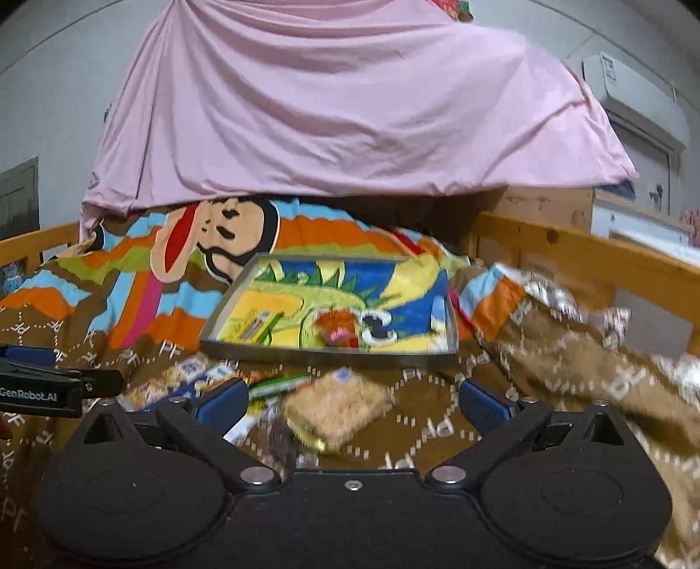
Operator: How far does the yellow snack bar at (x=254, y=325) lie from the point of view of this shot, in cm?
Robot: It's about 47.7 centimetres away.
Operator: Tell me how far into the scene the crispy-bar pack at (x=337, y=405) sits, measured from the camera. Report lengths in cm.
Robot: Somewhere near 31.4 centimetres.
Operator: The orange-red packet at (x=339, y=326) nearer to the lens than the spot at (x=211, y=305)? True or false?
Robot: true
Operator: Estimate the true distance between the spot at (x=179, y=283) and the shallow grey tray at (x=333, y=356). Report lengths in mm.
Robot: It comes to 341 millimetres.
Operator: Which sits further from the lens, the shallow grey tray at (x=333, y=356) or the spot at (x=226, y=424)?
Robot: The farther one is the shallow grey tray at (x=333, y=356).
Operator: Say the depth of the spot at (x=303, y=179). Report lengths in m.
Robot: 0.727 metres.
